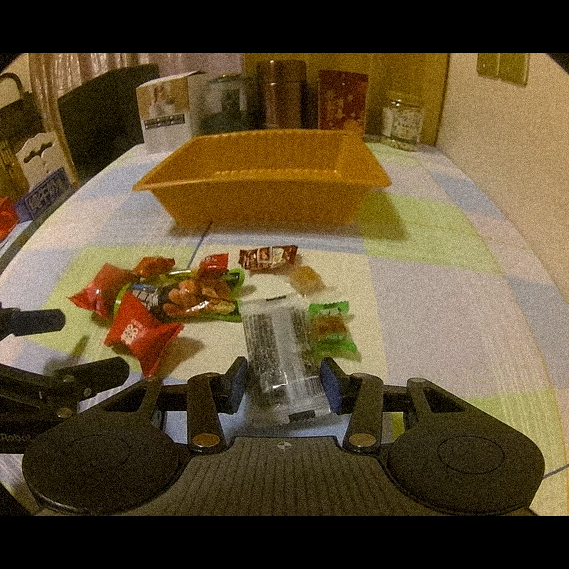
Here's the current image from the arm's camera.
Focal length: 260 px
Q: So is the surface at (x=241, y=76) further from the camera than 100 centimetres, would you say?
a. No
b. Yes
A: a
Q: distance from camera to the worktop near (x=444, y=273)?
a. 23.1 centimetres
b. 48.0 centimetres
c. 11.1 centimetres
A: a
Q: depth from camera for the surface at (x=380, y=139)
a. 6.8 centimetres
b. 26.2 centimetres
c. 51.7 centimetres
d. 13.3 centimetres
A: c
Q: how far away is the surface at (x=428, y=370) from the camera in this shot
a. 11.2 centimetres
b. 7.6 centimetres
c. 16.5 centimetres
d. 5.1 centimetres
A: c
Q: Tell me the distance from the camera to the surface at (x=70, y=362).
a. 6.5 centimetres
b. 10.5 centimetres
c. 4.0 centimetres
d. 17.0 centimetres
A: d
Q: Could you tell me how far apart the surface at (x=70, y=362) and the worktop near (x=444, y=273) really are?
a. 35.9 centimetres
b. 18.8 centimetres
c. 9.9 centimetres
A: a
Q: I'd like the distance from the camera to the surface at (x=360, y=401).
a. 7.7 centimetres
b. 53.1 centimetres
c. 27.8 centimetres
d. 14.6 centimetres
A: a
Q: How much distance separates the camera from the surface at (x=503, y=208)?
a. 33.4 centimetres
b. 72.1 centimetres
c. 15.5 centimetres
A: a
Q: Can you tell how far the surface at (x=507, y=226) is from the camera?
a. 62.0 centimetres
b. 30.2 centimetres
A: b
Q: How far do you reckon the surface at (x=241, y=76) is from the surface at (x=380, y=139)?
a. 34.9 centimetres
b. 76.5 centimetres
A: a
